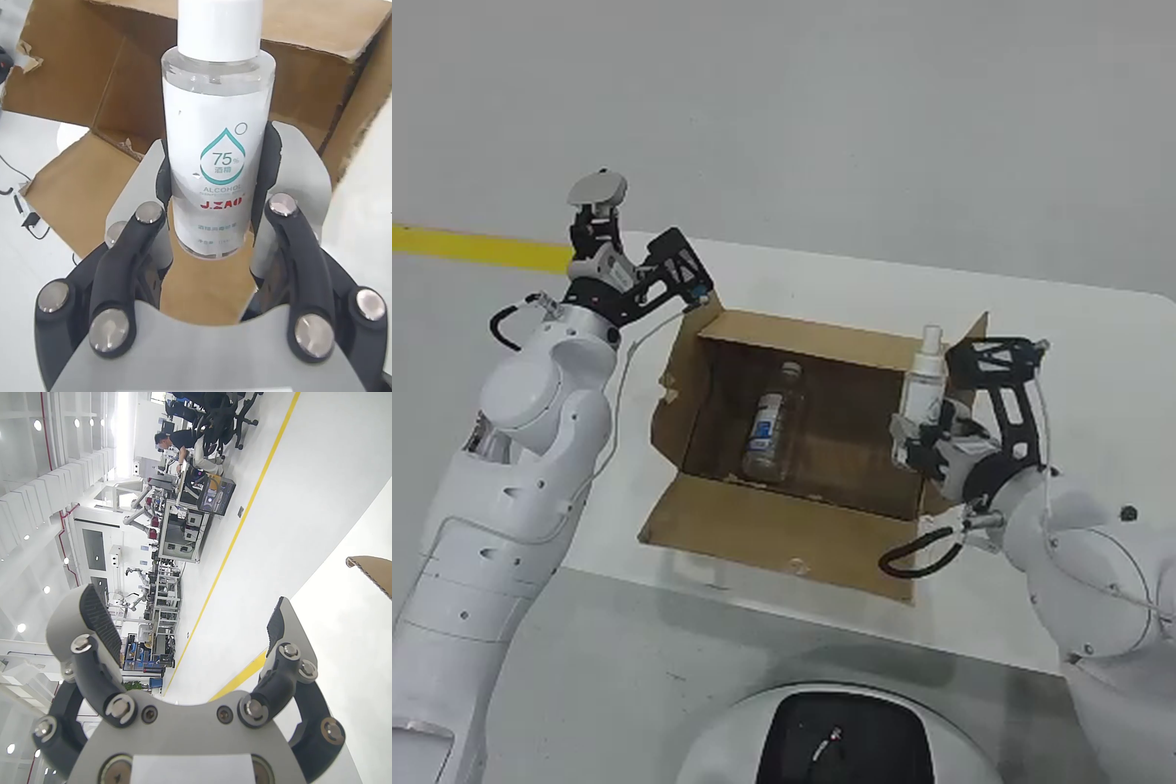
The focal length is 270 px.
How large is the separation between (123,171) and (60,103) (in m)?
0.119

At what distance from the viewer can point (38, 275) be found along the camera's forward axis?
5.860 feet

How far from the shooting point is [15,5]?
193.9 centimetres

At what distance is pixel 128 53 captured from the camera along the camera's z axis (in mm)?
360

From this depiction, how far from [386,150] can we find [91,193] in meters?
0.377

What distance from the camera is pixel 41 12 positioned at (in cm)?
26.7

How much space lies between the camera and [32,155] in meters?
1.825

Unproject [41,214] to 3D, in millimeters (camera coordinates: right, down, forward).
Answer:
(-179, 20, 331)

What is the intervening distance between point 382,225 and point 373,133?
0.124 metres

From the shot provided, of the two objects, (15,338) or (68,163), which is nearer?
(68,163)

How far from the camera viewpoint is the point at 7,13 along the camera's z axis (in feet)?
6.530

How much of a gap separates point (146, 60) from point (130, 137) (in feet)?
0.387

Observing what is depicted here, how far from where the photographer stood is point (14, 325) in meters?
1.911

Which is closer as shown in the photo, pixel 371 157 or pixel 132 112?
pixel 371 157

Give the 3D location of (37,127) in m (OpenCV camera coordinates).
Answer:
(-1.059, -0.452, 1.801)

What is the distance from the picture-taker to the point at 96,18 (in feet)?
1.006

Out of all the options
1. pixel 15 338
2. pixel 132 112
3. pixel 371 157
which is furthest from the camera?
pixel 15 338

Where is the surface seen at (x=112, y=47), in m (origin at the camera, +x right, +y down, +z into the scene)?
(-0.115, -0.197, 0.341)

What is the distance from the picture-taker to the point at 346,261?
0.373 meters

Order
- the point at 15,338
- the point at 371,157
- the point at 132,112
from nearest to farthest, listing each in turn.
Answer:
1. the point at 371,157
2. the point at 132,112
3. the point at 15,338

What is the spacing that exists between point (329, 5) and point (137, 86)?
0.954ft

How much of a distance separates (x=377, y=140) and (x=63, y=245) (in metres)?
1.714
